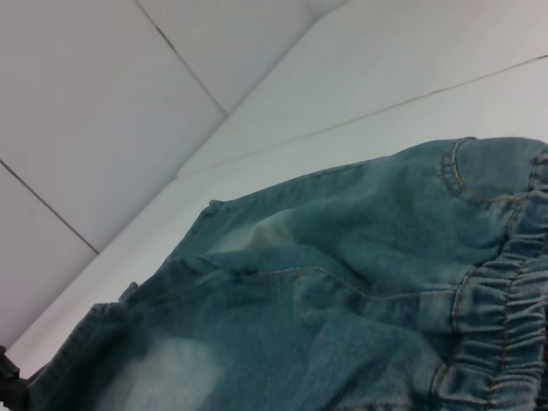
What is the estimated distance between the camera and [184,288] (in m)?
0.512

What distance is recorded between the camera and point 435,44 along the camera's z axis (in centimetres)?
65.7

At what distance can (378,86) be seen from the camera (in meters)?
0.668

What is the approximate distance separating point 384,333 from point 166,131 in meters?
0.815

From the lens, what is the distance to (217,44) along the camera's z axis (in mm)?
1084

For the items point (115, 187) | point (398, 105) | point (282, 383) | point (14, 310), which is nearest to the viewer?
point (282, 383)

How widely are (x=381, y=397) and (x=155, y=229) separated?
0.616m

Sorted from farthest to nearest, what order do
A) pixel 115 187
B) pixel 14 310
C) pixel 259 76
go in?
pixel 259 76 → pixel 115 187 → pixel 14 310

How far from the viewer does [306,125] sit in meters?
0.735

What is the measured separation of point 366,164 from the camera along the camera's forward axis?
0.491m

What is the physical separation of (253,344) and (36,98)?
67.0cm

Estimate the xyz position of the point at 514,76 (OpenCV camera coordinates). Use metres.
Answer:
(0.209, -0.116, 0.466)

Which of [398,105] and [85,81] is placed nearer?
[398,105]

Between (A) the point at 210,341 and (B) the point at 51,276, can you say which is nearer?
(A) the point at 210,341

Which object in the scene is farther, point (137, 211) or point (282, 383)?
point (137, 211)

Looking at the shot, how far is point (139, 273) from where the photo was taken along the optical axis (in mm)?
693

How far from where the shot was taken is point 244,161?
31.06 inches

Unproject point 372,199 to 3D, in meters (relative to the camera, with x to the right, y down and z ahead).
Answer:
(0.070, -0.006, 0.390)

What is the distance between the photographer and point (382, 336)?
266 millimetres

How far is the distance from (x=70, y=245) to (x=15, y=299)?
0.118m

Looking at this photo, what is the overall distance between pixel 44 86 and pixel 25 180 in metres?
0.161

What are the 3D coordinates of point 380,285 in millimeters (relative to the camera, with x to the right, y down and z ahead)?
(64, 50, 328)

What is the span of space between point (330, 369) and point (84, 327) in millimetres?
333
